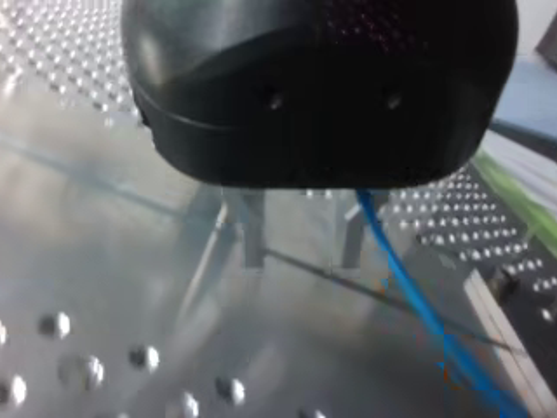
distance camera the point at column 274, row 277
6.5 inches

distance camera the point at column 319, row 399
4.9 inches

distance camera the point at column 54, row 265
5.0 inches

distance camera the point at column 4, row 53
9.7 inches

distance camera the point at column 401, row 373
5.8 inches

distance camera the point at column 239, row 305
5.7 inches

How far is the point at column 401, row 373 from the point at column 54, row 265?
3.8 inches

